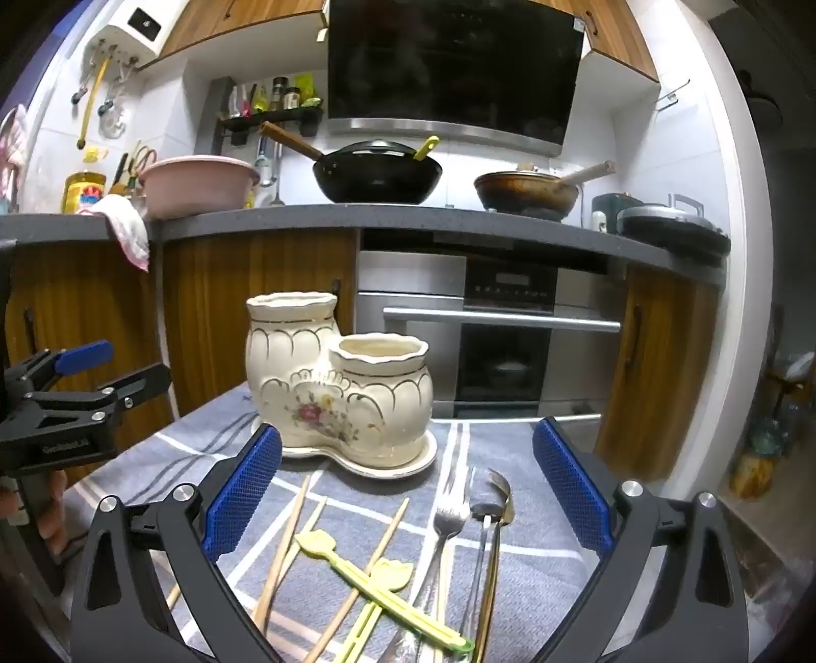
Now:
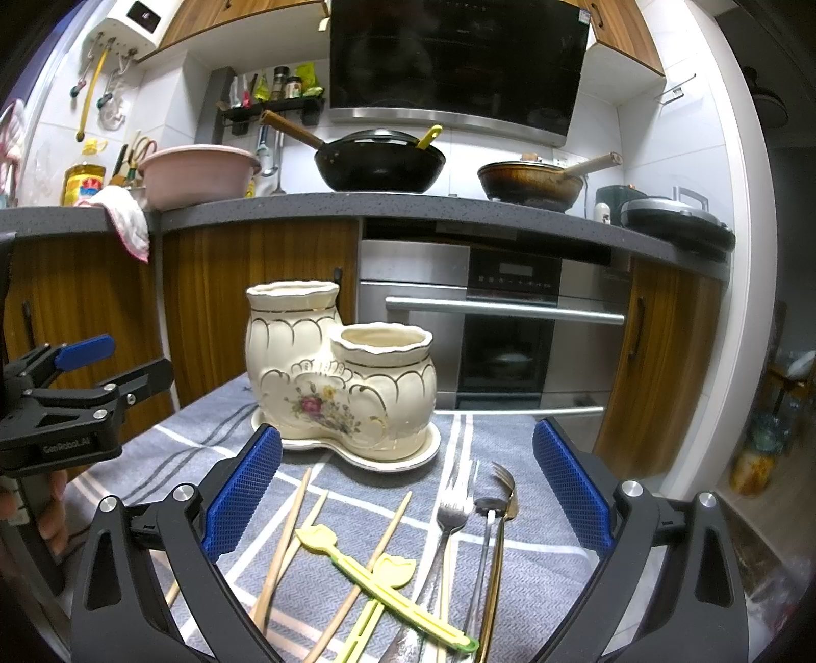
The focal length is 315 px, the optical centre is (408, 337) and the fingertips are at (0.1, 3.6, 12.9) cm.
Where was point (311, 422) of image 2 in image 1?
[311, 430]
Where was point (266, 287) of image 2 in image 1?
[266, 298]
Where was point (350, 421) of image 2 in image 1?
[348, 429]
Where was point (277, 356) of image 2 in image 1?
[277, 365]
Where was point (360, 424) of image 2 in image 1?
[358, 432]
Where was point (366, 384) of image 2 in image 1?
[363, 393]
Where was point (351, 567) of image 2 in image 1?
[349, 571]
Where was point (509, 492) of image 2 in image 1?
[504, 498]
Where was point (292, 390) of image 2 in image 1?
[292, 399]
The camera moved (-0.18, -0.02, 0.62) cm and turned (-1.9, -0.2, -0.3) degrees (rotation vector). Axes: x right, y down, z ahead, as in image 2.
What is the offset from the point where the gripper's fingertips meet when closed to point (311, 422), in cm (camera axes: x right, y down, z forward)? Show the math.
Match in image 1: (311, 430)
Lens distortion: small
With the camera's turn undone = (311, 430) rotated by (1.9, 0.2, 0.3) degrees = (313, 418)
Disparity in y = 418 − 422 = -4 px, too small to triangulate
Depth by eye ≈ 25.4 cm
Right of the camera ≈ -8.3 cm
Down from the camera ≈ 7.3 cm
Offset = (right, down, depth) − fingertips = (-8.3, 7.3, 25.4) − (0.1, 3.6, 12.9) = (-8.4, 3.7, 12.5) cm
Between the fingers? no
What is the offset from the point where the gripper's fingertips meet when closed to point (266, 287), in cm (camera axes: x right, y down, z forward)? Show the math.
Match in image 1: (266, 298)
Lens distortion: small
With the camera's turn undone = (266, 298) rotated by (1.9, 0.2, 0.3) degrees = (267, 287)
Disparity in x = 267 − 266 = 1 px, too small to triangulate
Depth by eye ≈ 27.5 cm
Right of the camera ≈ -13.5 cm
Down from the camera ≈ -4.7 cm
Offset = (right, down, depth) − fingertips = (-13.5, -4.7, 27.5) − (0.1, 3.6, 12.9) = (-13.6, -8.3, 14.6) cm
Between the fingers? no
